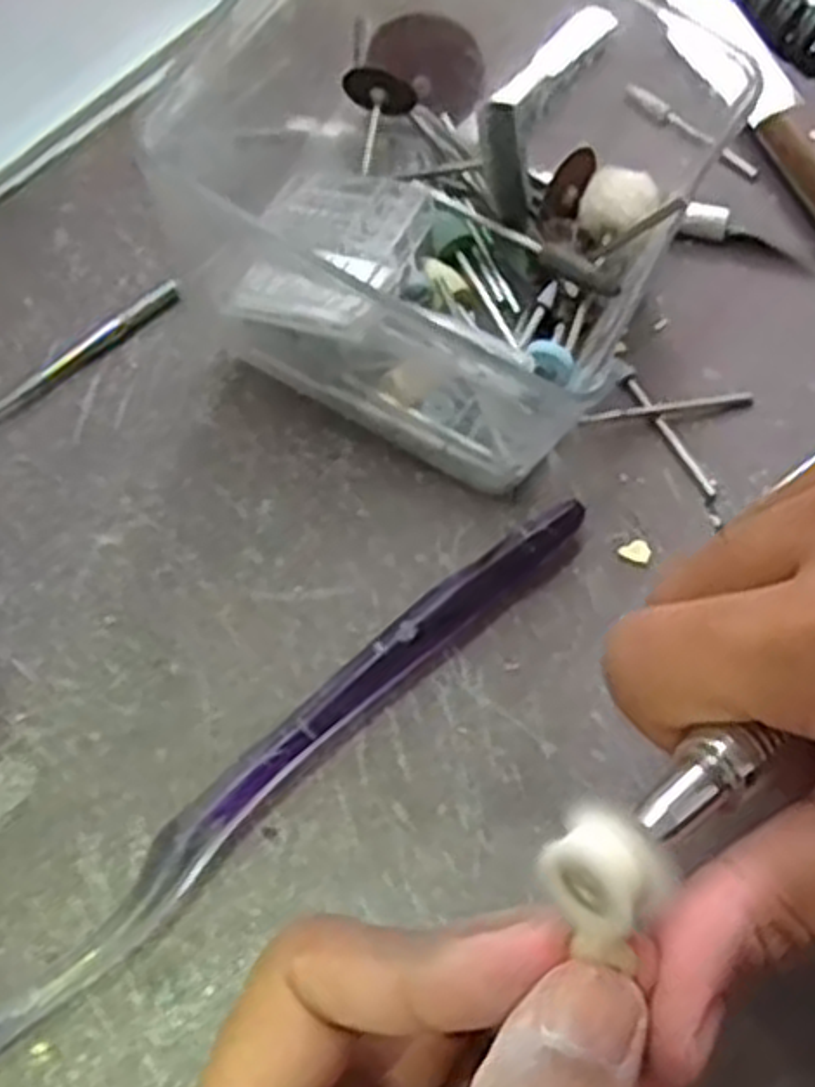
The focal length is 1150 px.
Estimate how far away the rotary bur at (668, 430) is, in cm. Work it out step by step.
Edge pixels: (625, 375), (716, 501)
True span ~ 3.6 cm
Span in the image = sqrt((716 - 625)**2 + (501 - 375)**2) = 155 px
Distance = focal length * true span / span in the image = 1150 * 3.6 / 155 = 26.7 cm
